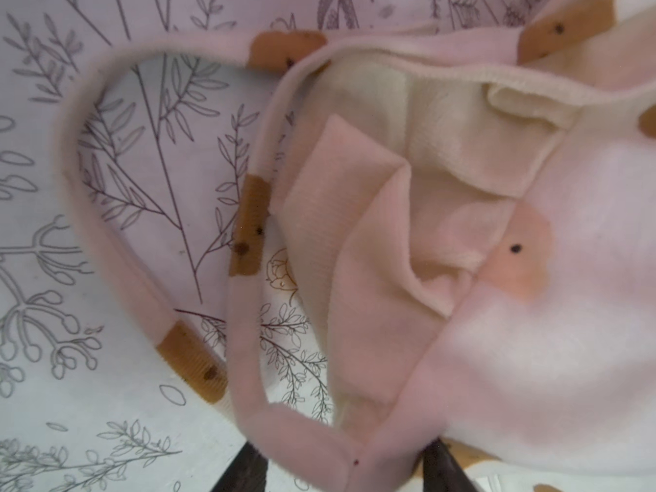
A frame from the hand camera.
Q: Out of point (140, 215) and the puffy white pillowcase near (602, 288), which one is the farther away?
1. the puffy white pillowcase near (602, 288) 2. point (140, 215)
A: 2. point (140, 215)
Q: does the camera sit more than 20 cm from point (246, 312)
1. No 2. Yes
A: 1. No
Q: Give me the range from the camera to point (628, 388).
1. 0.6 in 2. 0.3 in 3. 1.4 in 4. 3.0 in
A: 4. 3.0 in
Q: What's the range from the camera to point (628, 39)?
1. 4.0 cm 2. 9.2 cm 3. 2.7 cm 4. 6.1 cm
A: 2. 9.2 cm
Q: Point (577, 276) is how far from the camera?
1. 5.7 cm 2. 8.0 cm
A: 2. 8.0 cm
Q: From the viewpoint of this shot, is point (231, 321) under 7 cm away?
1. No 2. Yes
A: 1. No
